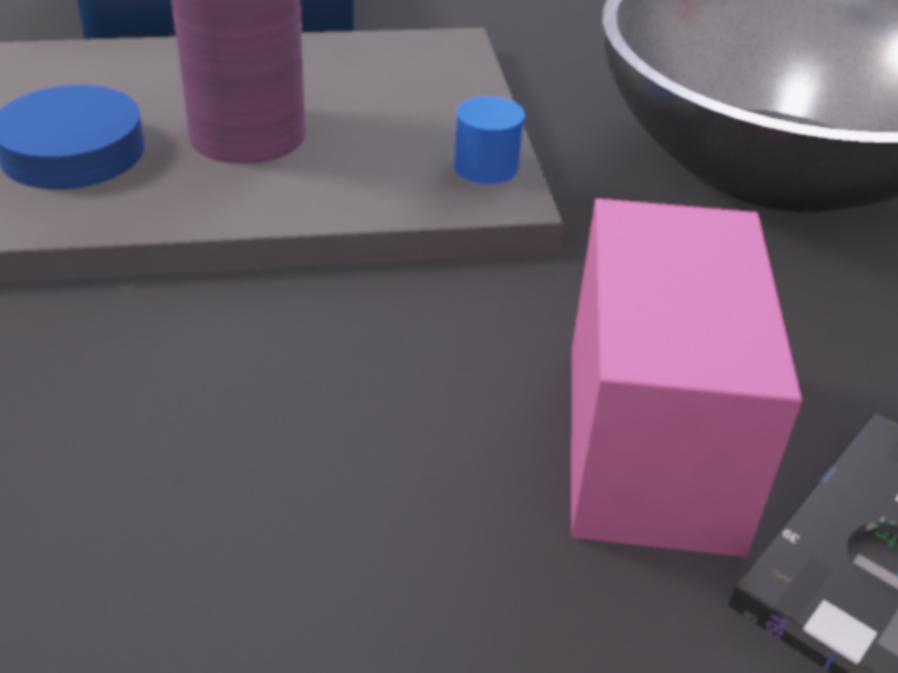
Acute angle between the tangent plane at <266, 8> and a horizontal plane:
90 degrees
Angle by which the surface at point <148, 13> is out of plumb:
0 degrees
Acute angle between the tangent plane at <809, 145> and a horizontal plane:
83 degrees
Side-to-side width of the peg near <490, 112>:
0.9 inches
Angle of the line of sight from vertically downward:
49 degrees
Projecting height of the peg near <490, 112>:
0.8 inches
